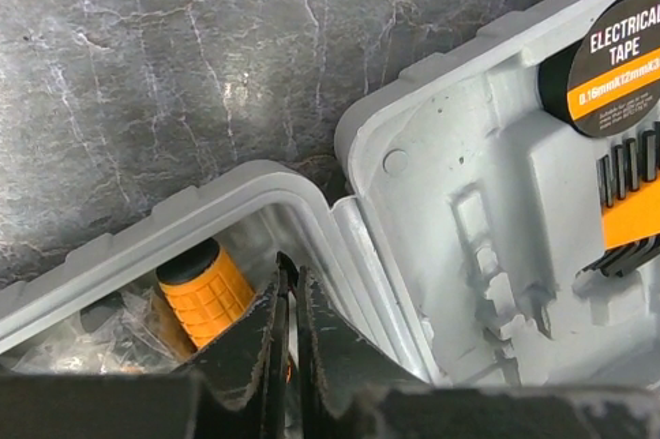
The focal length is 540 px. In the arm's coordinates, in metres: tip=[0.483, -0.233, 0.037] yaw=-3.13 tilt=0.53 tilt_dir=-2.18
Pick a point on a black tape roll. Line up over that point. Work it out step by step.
Black tape roll: pixel (625, 66)
Going straight down, the gripper lands at: (275, 260)
Gap right in the image ~ 0.112 m
Gap up in the image ~ 0.053 m
Image right, in the arm's axes = (cos(yaw), sin(yaw)) = (cos(-3.13), sin(-3.13)) = (-1.000, -0.012)
Image up, in the arm's axes = (-sin(yaw), cos(yaw)) = (0.012, -1.000)
Move = gap right * image right + gap up * image up = 0.112 * (-1.000, -0.012) + 0.053 * (0.012, -1.000) = (-0.111, -0.054) m
Goal = tip + move = (0.483, -0.233) + (-0.111, -0.054) = (0.372, -0.287) m
Length of the move = sqrt((-0.111)**2 + (-0.054)**2) = 0.123 m
Lined up before moving (within 0.02 m)? 0.123 >= 0.02, so no
